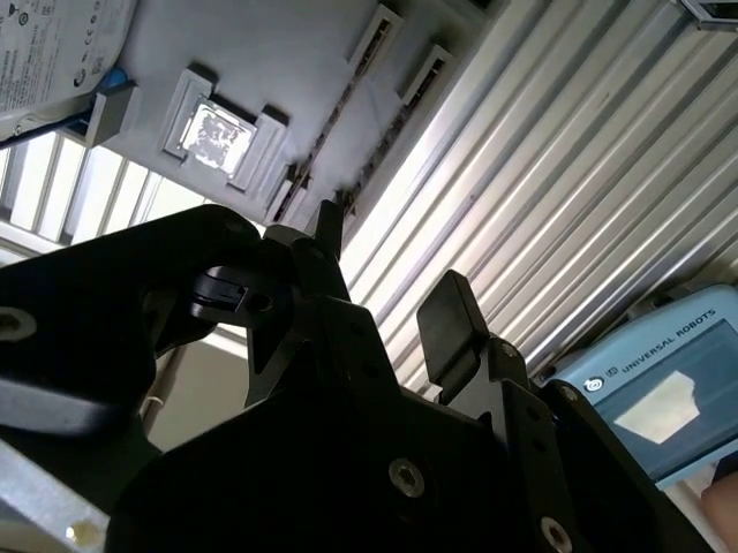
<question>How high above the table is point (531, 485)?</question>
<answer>It's 255 mm up.</answer>
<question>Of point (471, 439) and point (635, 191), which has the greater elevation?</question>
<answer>It's point (471, 439).</answer>
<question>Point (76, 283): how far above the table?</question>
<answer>Its height is 230 mm.</answer>
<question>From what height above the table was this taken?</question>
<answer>The camera is at 295 mm.</answer>
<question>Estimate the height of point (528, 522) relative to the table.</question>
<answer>It's 262 mm up.</answer>
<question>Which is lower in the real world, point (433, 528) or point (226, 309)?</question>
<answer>It's point (226, 309).</answer>
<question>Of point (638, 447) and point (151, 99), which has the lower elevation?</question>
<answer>Point (151, 99) is lower.</answer>
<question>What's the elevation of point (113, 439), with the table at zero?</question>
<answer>It's 250 mm up.</answer>
